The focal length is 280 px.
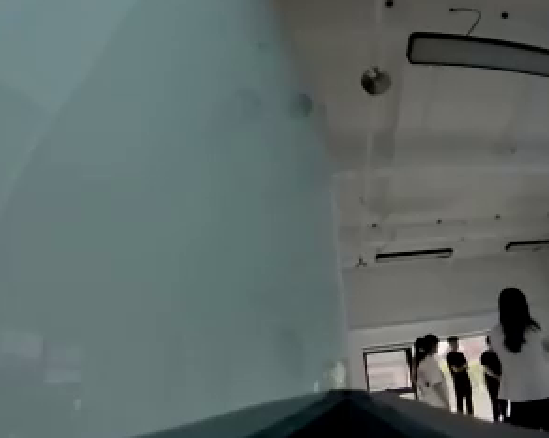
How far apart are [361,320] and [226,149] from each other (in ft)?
15.04

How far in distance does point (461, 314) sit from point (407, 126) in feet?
11.66

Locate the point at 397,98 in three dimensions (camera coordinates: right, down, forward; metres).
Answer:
(1.131, -1.205, 2.493)

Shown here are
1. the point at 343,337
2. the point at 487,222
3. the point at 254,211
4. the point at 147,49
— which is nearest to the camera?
the point at 147,49

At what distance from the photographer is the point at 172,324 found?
0.30m

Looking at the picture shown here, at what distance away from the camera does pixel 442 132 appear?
272.4 centimetres

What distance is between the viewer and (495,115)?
2427 mm

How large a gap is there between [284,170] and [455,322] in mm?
4990

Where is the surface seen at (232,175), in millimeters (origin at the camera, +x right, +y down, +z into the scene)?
(-71, -72, 484)

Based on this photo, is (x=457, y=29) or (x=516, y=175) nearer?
(x=457, y=29)

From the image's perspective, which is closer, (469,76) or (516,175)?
(469,76)

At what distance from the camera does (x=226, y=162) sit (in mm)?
477

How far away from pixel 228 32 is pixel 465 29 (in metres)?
2.43

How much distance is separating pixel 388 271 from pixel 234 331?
189.29 inches

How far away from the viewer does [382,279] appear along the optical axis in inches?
182.64

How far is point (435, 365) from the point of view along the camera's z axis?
2.52 m

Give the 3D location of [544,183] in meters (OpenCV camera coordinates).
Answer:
(3.986, -0.682, 3.063)

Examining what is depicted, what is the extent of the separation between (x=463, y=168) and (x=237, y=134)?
3.36 metres

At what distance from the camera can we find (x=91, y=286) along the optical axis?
237mm

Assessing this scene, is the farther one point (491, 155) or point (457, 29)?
point (491, 155)

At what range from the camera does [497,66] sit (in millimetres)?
1375

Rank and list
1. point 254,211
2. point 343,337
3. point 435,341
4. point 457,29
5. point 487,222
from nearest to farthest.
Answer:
point 254,211
point 343,337
point 457,29
point 435,341
point 487,222

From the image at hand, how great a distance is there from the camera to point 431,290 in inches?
171.83
